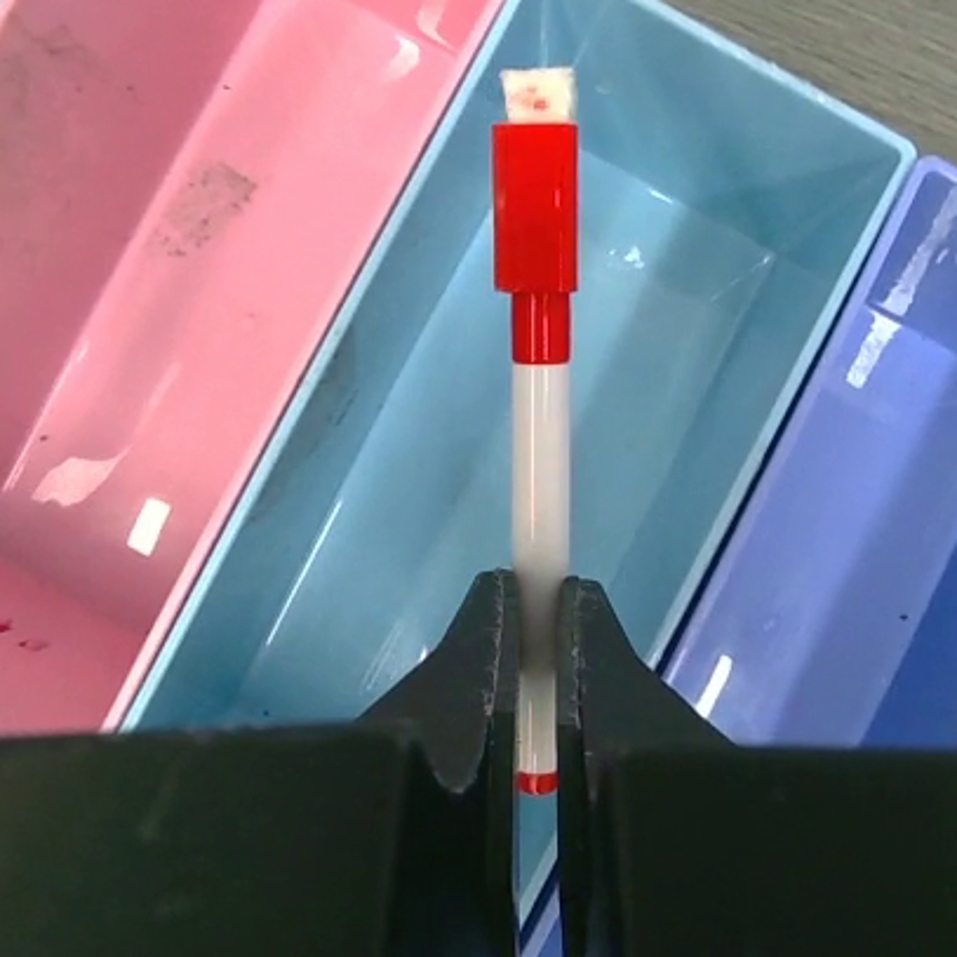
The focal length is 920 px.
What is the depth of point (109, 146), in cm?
19.8
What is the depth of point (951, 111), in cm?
23.1
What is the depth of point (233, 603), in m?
0.173
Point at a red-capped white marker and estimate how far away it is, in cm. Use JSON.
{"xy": [537, 149], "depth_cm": 11.7}
